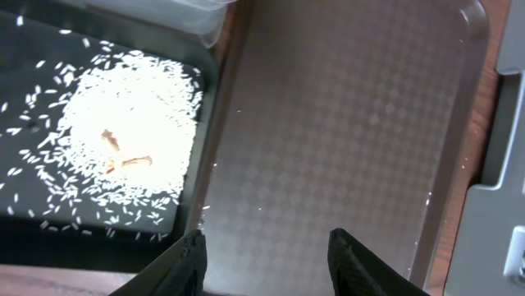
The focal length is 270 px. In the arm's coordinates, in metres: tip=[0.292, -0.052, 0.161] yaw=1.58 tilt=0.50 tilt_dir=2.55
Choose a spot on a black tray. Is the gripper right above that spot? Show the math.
Black tray: at (34, 247)
Where the gripper would land: (211, 175)
Gap right in the image ≈ -0.138 m
Gap up in the image ≈ -0.051 m
Image right, in the arm's axes = (cos(yaw), sin(yaw)) = (cos(1.58), sin(1.58)) = (-0.009, 1.000)
Image up, in the arm's axes = (-sin(yaw), cos(yaw)) = (-1.000, -0.009)
Move = gap right · image right + gap up · image up = -0.138 · (-0.009, 1.000) + (-0.051) · (-1.000, -0.009) = (0.052, -0.138) m
Goal = tip + move = (0.292, -0.052) + (0.052, -0.138) = (0.344, -0.190) m
Length of the move = √(0.052² + (-0.138)²) = 0.147 m
Lined up (within 0.02 m)? 0.147 ≥ 0.02, so no
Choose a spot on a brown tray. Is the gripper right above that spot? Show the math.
Brown tray: at (359, 69)
Where the gripper would land: (211, 175)
Gap right in the image ≈ 0.159 m
Gap up in the image ≈ 0.113 m
Image right, in the arm's axes = (cos(yaw), sin(yaw)) = (cos(1.58), sin(1.58)) = (-0.009, 1.000)
Image up, in the arm's axes = (-sin(yaw), cos(yaw)) = (-1.000, -0.009)
Move = gap right · image right + gap up · image up = 0.159 · (-0.009, 1.000) + 0.113 · (-1.000, -0.009) = (-0.114, 0.158) m
Goal = tip + move = (0.292, -0.052) + (-0.114, 0.158) = (0.178, 0.106) m
Length of the move = √((-0.114)² + 0.158²) = 0.195 m
Lined up (within 0.02 m)? 0.195 ≥ 0.02, so no
